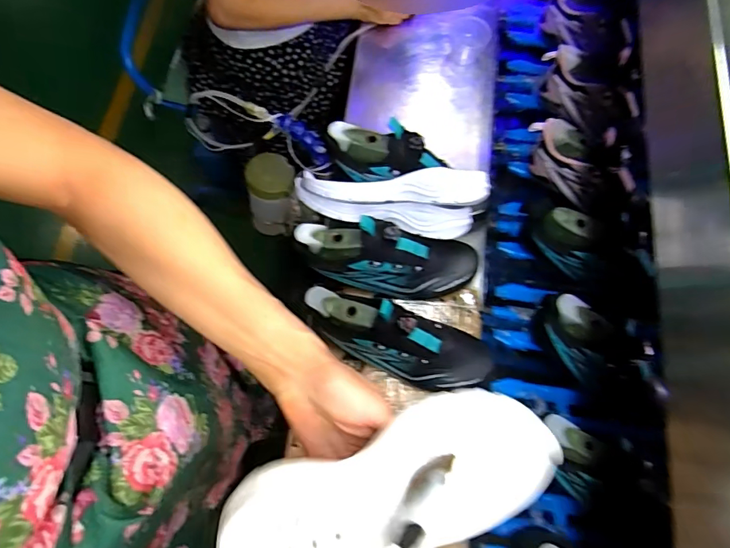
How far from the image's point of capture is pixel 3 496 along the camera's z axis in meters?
0.189

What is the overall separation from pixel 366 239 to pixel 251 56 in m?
0.486

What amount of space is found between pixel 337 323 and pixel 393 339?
70 millimetres

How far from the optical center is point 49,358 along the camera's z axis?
226mm

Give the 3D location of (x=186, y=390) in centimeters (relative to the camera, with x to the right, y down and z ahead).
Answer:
(-14.8, 9.6, 37.8)

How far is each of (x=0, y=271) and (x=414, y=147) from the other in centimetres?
46.5

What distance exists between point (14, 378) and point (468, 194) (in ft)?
1.472

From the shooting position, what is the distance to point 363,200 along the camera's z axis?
567 mm

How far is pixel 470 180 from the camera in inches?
20.81

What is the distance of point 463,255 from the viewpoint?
616mm

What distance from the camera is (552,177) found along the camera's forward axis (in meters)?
0.672

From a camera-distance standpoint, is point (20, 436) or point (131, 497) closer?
point (20, 436)

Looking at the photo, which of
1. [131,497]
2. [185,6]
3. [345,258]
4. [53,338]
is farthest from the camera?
[185,6]

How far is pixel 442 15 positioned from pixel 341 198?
41.8 centimetres

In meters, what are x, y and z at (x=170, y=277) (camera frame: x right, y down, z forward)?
(-0.145, 0.003, 0.341)

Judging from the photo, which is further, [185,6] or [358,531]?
[185,6]

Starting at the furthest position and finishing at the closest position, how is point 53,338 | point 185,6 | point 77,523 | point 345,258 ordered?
point 185,6 → point 345,258 → point 77,523 → point 53,338

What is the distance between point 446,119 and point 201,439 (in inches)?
22.42

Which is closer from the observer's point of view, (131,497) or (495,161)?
(131,497)

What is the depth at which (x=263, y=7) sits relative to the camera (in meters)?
0.672

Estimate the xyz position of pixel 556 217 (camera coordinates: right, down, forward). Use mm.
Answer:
(246, -73, 586)

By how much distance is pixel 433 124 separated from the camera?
72.0 centimetres

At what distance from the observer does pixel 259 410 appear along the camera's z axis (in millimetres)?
689
